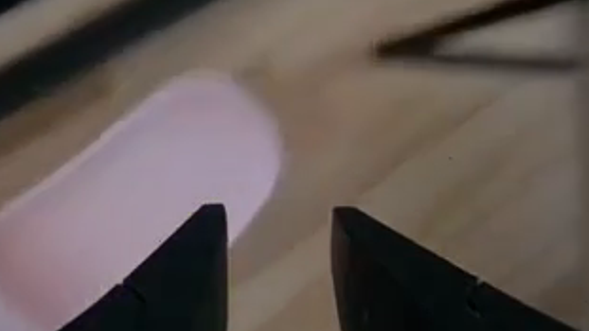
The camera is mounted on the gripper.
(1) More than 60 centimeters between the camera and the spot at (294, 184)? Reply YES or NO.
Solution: NO
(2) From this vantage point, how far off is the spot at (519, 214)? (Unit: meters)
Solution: ~0.383 meters
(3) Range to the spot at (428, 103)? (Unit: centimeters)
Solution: ~36.1 centimeters
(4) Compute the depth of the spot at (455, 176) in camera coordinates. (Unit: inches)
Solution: ~14.4 inches
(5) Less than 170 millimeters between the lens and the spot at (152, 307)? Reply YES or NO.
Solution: YES
